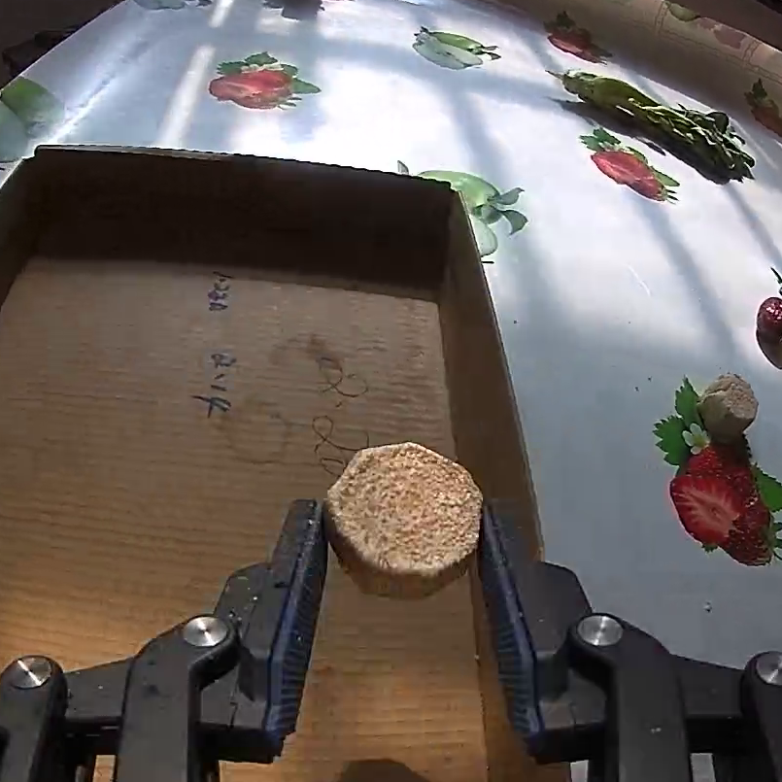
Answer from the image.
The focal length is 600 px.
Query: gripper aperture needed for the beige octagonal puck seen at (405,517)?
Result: My estimate is 3.0 centimeters.
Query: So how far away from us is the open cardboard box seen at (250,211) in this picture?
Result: I'd estimate 25.5 centimeters.
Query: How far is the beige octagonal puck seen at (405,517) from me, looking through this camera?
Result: The beige octagonal puck seen at (405,517) sits about 11.5 centimeters away.
